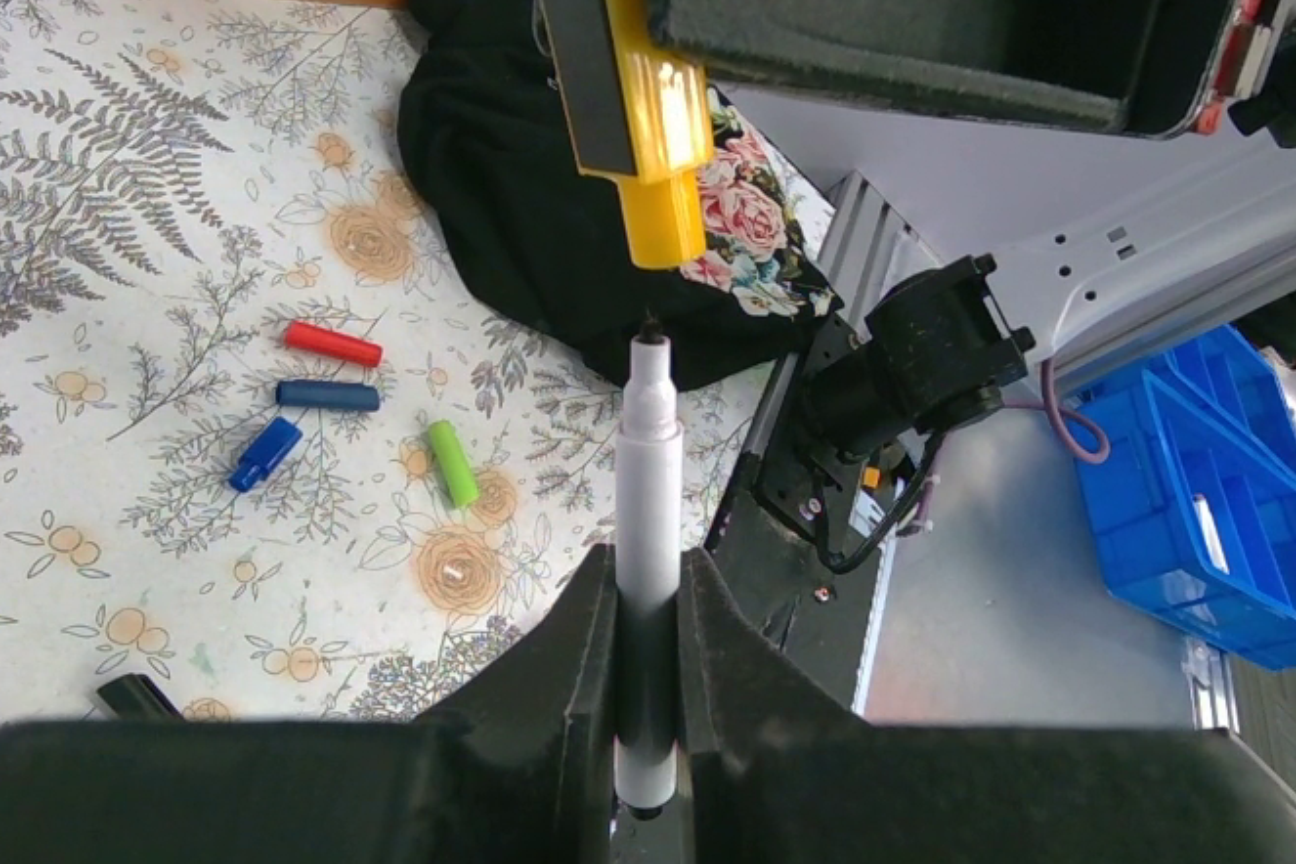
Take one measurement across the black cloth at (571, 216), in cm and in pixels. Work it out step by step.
True span ≈ 24.3 cm
Endpoints: (426, 50), (714, 380)
Span in the image = √((714 − 426)² + (380 − 50)²) = 438 px
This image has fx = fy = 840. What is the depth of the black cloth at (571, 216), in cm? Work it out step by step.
Depth = focal length × true span ÷ span in the image = 840 × 24.3 ÷ 438 = 46.6 cm
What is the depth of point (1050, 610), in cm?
66.5
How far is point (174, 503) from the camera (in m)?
0.314
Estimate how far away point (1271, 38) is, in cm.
11.8
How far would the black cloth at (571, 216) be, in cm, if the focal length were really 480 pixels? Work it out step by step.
Depth = focal length × true span ÷ span in the image = 480 × 24.3 ÷ 438 = 26.6 cm
